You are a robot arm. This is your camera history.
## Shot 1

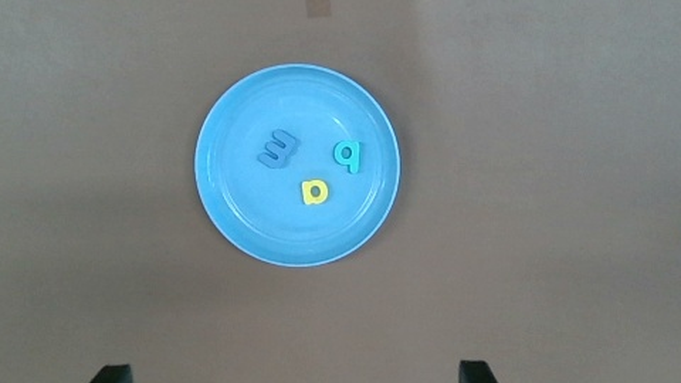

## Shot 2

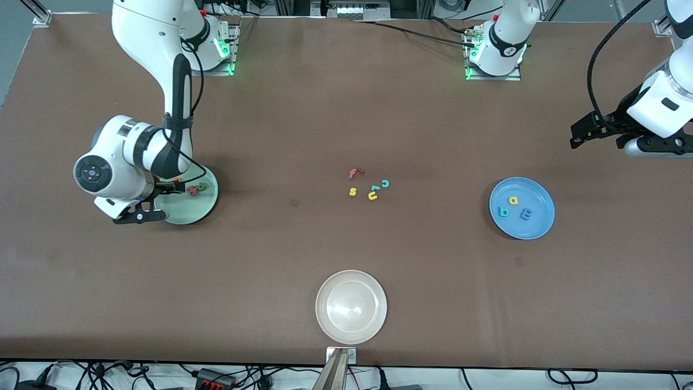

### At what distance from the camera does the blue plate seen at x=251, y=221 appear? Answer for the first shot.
21.8 in.

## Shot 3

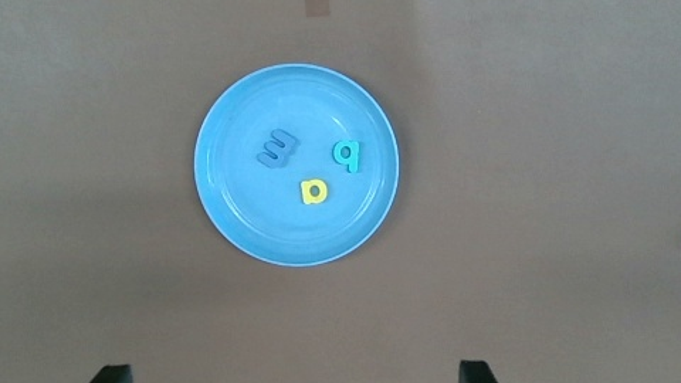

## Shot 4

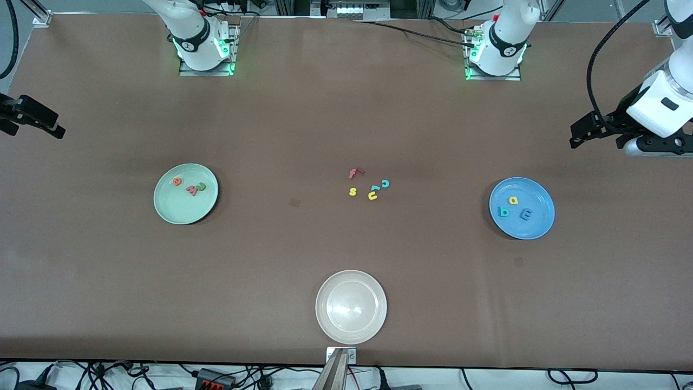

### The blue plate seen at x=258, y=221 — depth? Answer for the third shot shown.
21.8 in.

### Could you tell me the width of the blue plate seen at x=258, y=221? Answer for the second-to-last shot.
7.9 in.

